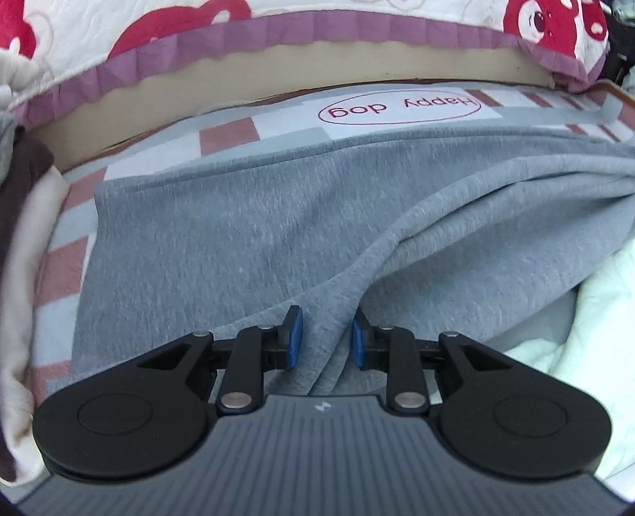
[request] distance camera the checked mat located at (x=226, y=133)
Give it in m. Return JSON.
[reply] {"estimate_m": 0.314}
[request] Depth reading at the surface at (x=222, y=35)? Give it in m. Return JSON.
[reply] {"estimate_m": 0.286}
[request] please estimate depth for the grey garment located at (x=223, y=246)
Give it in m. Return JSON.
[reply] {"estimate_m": 0.204}
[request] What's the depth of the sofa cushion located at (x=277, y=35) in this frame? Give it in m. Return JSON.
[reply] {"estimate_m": 0.308}
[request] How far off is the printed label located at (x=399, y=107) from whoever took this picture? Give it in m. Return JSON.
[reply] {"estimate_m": 0.350}
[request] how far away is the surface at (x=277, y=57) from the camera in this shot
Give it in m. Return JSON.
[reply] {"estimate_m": 0.335}
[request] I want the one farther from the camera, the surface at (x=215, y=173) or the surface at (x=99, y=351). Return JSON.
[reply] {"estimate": "surface at (x=215, y=173)"}
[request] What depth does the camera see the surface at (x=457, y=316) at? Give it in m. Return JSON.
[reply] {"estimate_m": 0.148}
